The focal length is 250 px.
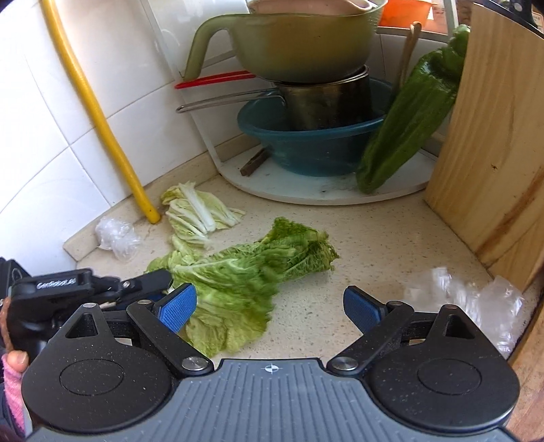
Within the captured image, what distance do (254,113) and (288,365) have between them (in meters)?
0.33

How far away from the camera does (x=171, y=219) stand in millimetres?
311

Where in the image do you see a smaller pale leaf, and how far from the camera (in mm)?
[194, 214], 301 mm

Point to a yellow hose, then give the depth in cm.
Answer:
(102,119), 26.1 cm

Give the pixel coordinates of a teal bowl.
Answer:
(306, 146)

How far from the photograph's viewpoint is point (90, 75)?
22.5 centimetres

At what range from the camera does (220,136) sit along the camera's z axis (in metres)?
0.36

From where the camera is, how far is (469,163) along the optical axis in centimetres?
16.7

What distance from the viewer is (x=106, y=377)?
4.4cm

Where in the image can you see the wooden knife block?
[493,153]

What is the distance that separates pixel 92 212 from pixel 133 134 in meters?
0.15

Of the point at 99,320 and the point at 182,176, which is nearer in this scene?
the point at 99,320

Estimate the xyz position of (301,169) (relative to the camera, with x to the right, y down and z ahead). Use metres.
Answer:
(0.031, -0.074, 0.301)

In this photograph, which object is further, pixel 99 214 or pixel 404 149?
pixel 99 214

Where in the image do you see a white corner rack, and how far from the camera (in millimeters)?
[306, 194], 286 millimeters

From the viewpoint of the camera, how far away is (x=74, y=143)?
268mm

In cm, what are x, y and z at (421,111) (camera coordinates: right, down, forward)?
(12.4, -10.2, 17.4)

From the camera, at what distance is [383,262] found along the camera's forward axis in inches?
8.44

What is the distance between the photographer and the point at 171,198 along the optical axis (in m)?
0.34

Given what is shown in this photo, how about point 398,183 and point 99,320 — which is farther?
point 398,183

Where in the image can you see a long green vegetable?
(408, 116)

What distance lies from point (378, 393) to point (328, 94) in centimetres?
27.3

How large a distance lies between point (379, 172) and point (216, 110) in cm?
24.2
